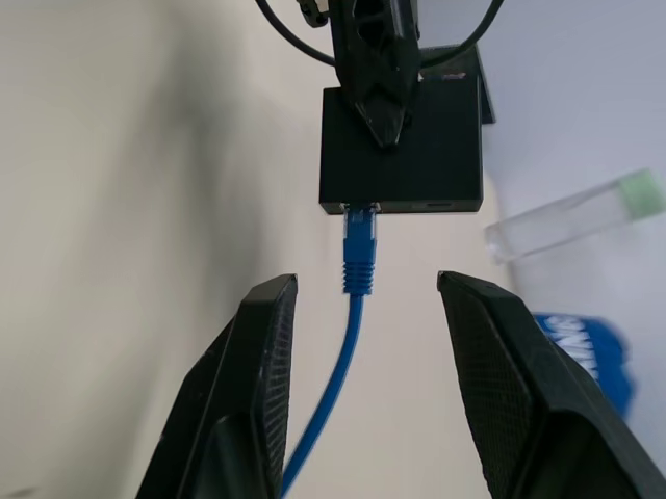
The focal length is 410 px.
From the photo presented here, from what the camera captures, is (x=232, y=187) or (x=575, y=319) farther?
(x=575, y=319)

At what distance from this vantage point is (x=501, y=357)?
0.218ft

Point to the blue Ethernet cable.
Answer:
[356, 272]

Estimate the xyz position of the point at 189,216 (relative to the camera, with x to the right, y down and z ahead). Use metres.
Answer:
(-0.071, -0.015, 0.209)

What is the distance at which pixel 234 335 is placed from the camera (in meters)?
0.070

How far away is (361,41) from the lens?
152 mm

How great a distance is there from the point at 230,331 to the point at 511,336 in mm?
48

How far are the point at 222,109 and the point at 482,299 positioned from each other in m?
0.223

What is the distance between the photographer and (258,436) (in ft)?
0.199

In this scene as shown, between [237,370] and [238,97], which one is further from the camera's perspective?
[238,97]

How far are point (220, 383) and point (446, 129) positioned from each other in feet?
0.422

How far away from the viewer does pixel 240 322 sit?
7.3cm

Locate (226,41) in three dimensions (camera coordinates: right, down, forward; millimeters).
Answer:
(-70, -140, 277)

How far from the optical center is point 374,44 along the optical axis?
0.496ft

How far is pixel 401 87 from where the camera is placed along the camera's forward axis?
0.497 feet

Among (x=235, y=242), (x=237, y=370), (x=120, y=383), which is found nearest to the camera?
(x=237, y=370)

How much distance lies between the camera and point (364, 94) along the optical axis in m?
0.154

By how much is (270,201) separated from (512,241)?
52.9 centimetres
